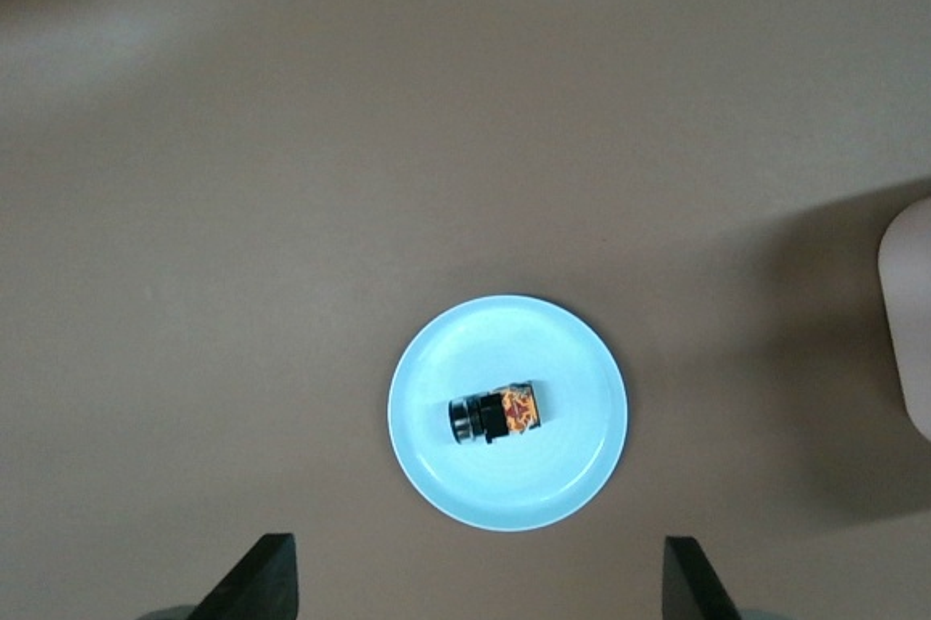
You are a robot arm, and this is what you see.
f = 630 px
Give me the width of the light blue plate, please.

0.185 m

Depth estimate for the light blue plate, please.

0.498 m

